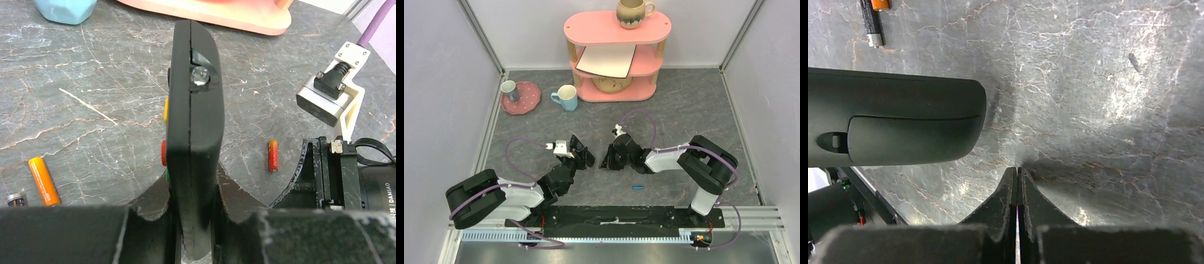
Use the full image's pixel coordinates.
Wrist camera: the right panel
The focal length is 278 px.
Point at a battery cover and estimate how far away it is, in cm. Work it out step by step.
Position in the image: (902, 139)
Edges: (848, 141), (975, 140)
Apparent span = sqrt((975 - 848)^2 + (141 - 140)^2) = 127 px
True span: about 5.5 cm
Depth = focal length * true span / apparent span = 278 * 5.5 / 127 = 12.0 cm
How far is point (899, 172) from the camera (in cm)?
26.8
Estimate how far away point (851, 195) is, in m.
0.346
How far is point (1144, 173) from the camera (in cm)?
10.7
